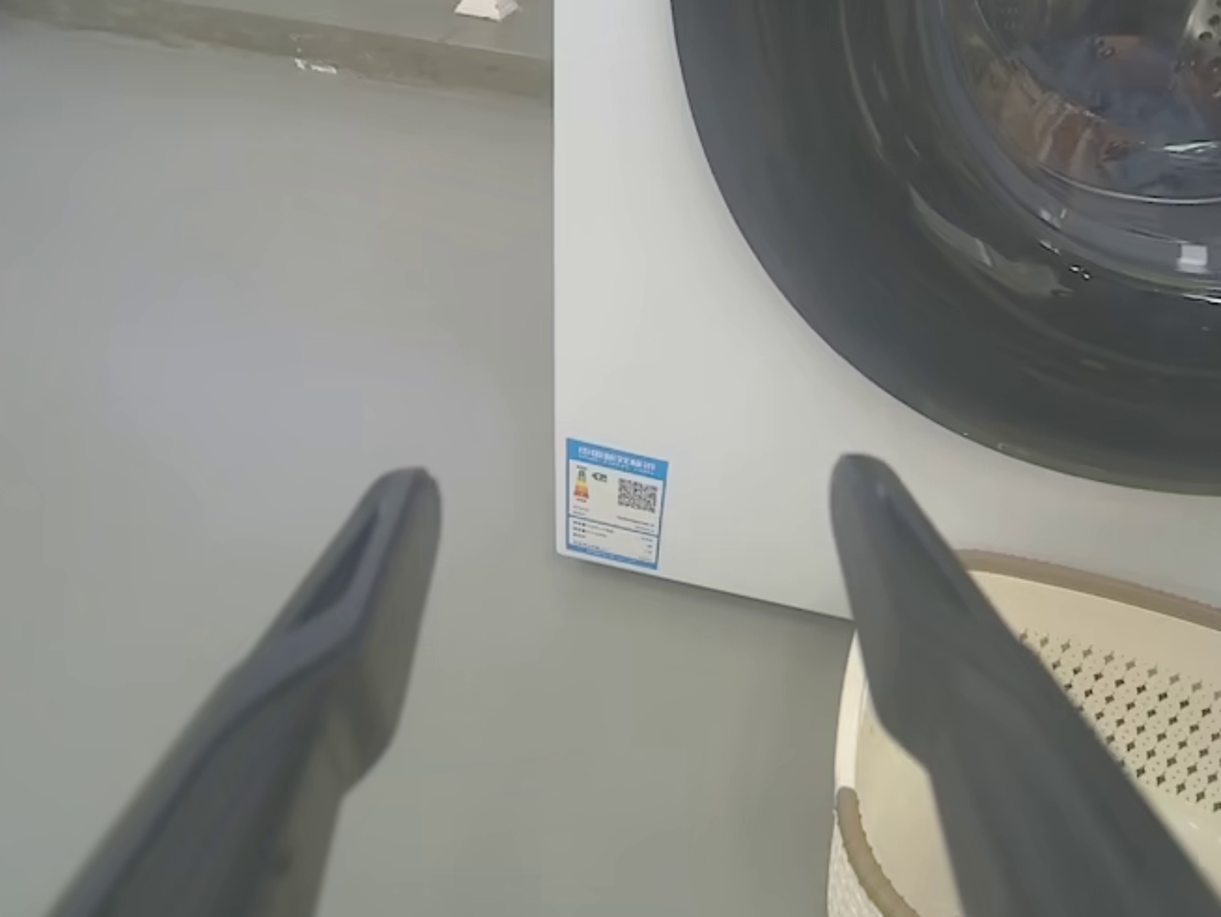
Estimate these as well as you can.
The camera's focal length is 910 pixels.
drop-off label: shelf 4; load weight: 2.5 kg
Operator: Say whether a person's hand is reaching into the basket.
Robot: No, no hand is there.
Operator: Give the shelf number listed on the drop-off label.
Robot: Shelf 4
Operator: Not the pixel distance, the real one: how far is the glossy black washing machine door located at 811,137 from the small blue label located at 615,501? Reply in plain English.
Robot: I get 0.295 metres.
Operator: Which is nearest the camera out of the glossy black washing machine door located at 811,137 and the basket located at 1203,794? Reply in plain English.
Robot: The glossy black washing machine door is in front.
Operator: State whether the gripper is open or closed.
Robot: It is open.
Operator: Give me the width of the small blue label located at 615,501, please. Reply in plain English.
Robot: I'd say 0.069 metres.
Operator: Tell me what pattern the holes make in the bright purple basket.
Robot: The basket is cream, not purple.
